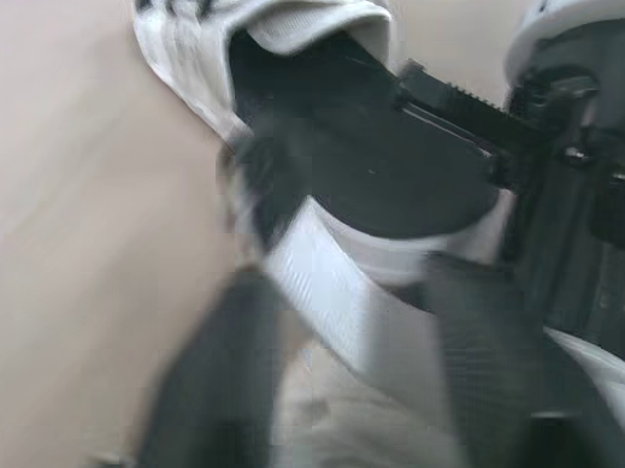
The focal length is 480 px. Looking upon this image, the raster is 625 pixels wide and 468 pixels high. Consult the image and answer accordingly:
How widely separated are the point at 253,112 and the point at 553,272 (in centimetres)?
14.7

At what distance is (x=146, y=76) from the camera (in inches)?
10.85

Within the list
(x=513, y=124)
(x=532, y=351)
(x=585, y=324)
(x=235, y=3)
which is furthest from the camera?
(x=235, y=3)

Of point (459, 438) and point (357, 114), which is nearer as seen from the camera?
point (459, 438)

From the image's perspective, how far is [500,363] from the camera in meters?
0.065

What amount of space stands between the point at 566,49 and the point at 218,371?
0.132m

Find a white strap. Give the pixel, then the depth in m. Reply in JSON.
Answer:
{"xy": [348, 314], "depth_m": 0.094}

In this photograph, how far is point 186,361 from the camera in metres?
0.066

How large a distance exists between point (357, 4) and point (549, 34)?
0.344 feet

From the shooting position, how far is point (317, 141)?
0.203m

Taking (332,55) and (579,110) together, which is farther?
(332,55)

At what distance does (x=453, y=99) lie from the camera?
14.3cm

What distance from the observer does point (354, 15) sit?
0.219 m

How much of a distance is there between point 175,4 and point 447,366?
22.0cm

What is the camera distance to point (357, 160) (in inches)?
7.66

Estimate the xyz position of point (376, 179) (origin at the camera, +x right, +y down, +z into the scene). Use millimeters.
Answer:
(25, -21, 187)

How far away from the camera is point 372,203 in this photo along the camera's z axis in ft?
0.589

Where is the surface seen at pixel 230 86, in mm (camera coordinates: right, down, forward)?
(-37, -67, 215)
